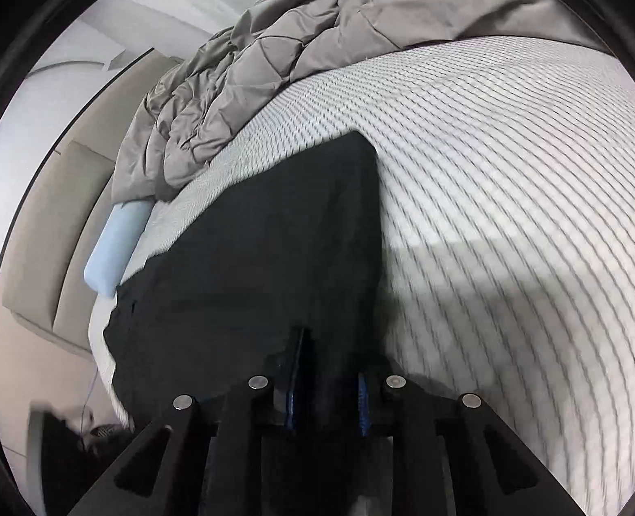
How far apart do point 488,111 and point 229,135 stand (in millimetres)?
499

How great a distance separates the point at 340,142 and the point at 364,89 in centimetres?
12.4

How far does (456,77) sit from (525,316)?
234 mm

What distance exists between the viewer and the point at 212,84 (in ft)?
1.765

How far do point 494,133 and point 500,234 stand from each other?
0.284 ft

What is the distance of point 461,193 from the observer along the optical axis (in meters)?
0.132

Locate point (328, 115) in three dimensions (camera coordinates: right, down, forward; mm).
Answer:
(13, -175, 273)

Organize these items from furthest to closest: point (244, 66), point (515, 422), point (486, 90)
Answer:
point (244, 66)
point (486, 90)
point (515, 422)

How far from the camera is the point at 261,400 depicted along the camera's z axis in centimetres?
7.1

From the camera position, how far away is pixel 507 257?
101 millimetres

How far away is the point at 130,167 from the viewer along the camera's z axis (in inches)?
27.31

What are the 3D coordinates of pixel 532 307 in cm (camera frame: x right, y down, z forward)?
(9.7, 2.1, 8.2)

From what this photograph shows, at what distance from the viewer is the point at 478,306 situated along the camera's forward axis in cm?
10.0

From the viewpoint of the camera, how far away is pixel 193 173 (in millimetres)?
536

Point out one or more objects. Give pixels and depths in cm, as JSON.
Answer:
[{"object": "pale blue pillow", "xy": [115, 246], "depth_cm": 68.4}, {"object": "grey quilted duvet", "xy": [242, 99], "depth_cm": 44.7}]

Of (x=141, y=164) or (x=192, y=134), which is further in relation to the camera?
(x=141, y=164)

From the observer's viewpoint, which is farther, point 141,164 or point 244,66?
point 141,164

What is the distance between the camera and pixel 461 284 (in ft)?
0.365
